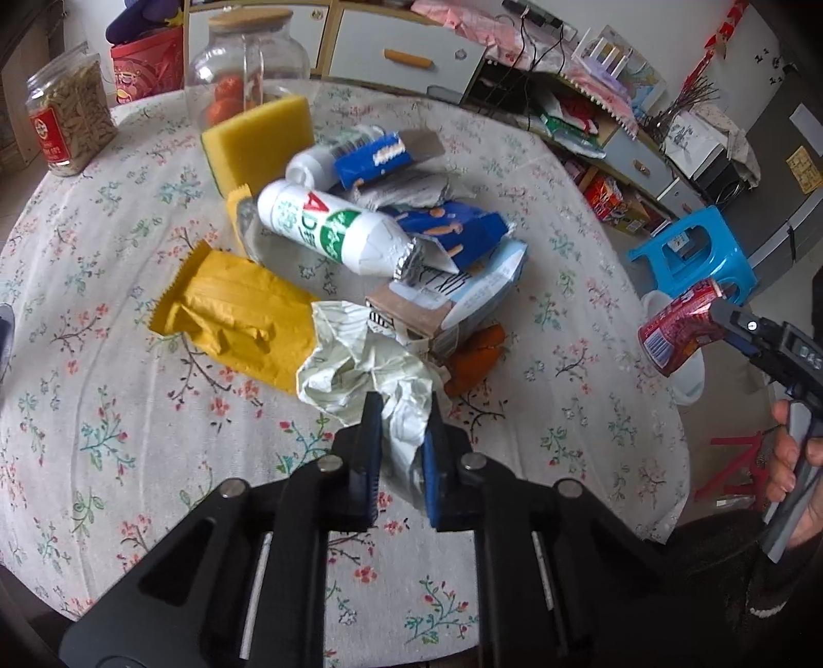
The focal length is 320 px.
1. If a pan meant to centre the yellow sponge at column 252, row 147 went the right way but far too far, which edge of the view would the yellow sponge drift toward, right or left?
right
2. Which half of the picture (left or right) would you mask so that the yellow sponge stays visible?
right
